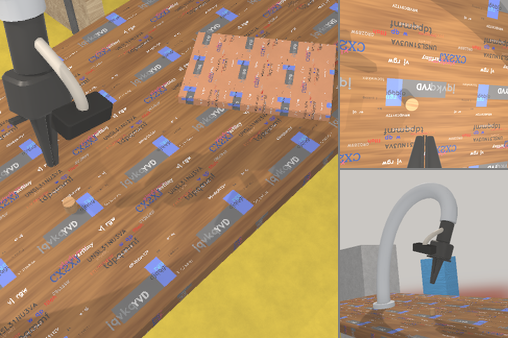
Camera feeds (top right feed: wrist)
If you stretched a string from the spot at [424, 53] straight to the spot at [444, 105], how long would it be? Roughly is fine. Use a full sentence.
The actual distance between the spot at [424, 53] and the spot at [444, 105] is close to 4 inches.
How far apart, point to point, are the cylinder at [411, 103] and the spot at [419, 104]? Roughly is fine. Use a full sentence.
Measured point to point, the cylinder at [411, 103] and the spot at [419, 104] are 1 inch apart.
Measured from the camera, is the spot at [474, 110] farther than the cylinder at [411, 103]? Answer yes or no.
Yes.
Is distance camera to the spot at [444, 105] smaller than 4 inches? Answer yes or no.
No.
